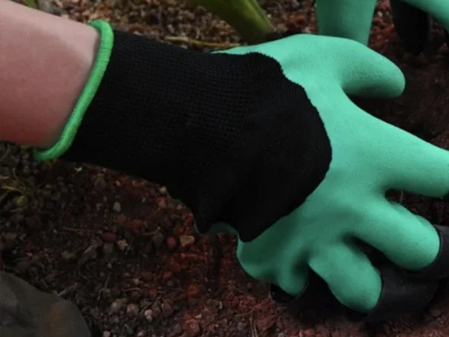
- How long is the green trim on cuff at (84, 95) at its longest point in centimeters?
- Around 7.6 cm long.
